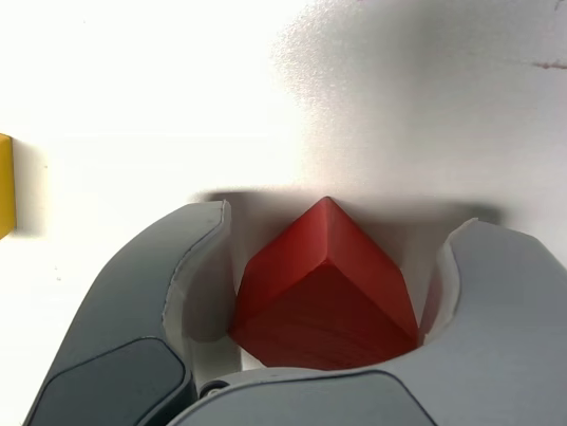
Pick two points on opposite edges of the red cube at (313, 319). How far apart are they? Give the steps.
Physical span ≈ 5.4 cm
Edge pixels: (263, 363), (387, 256)
Span in pixels = √((387 - 263)² + (363 - 256)²) = 164 px
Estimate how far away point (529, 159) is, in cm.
11.8
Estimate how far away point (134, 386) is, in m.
0.068
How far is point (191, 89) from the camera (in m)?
0.129
